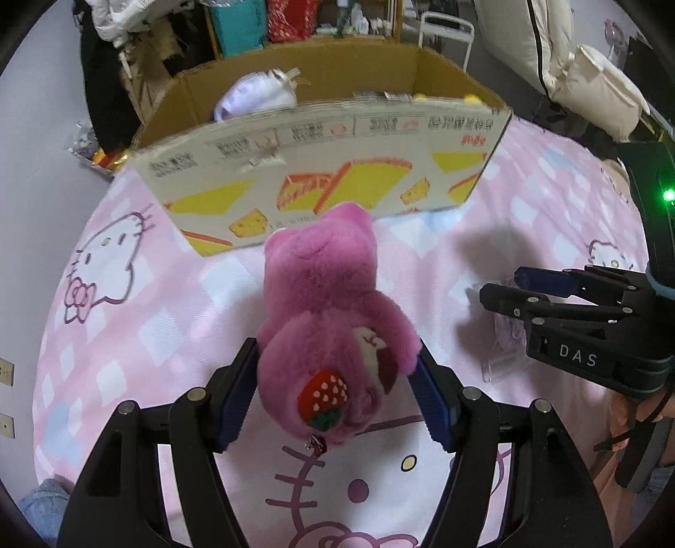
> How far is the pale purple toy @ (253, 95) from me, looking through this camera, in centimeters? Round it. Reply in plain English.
From the viewpoint of this photo, the pale purple toy @ (253, 95) is 11 centimetres away.
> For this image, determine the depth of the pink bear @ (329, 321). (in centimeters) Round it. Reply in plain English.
Seen from the camera, the pink bear @ (329, 321) lies at a depth of 9 centimetres.
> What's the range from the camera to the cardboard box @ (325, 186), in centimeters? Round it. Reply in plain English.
The z-distance from the camera to the cardboard box @ (325, 186) is 16 centimetres.
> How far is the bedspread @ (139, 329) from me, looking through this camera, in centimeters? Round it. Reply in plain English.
The bedspread @ (139, 329) lies at roughly 17 centimetres from the camera.
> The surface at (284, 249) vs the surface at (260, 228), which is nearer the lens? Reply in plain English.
In the comparison between the surface at (284, 249) and the surface at (260, 228), the closer to the camera is the surface at (284, 249).
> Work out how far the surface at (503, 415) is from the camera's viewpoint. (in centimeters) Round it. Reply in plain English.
The surface at (503, 415) appears at a camera distance of 6 centimetres.
